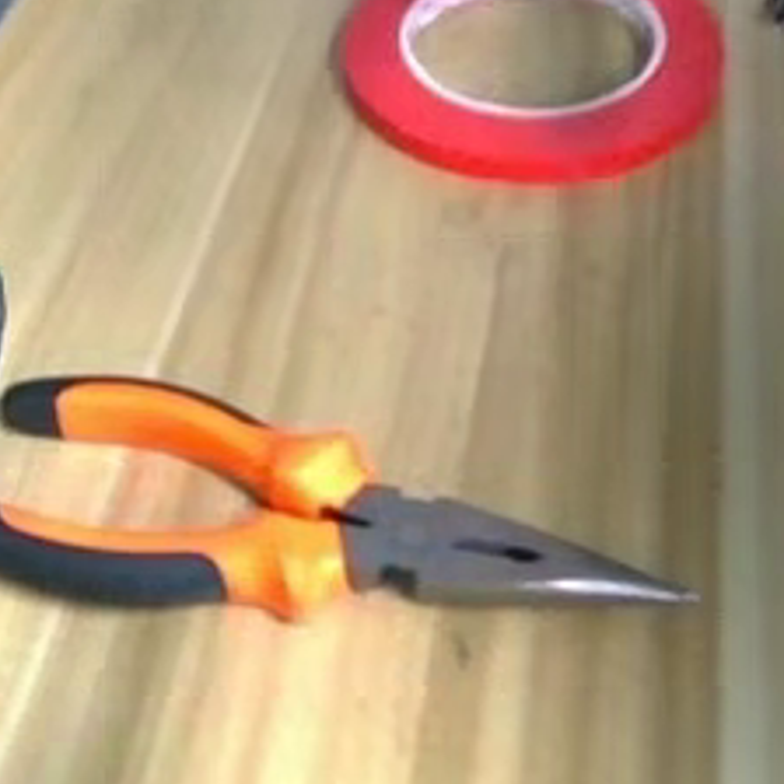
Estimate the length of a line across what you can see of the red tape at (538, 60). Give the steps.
Real size ≈ 11.1 cm
Edge pixels: (340, 48), (718, 71)
Apparent size = √((718 - 340)² + (71 - 48)²) = 379 px
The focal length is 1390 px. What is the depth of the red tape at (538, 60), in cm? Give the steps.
Depth = focal length × real size / apparent size = 1390 × 11.1 / 379 = 40.7 cm
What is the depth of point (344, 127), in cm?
39.9
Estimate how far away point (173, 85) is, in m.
0.415
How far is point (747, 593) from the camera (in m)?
0.280
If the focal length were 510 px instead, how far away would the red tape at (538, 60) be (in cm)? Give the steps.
Depth = focal length × real size / apparent size = 510 × 11.1 / 379 = 14.9 cm
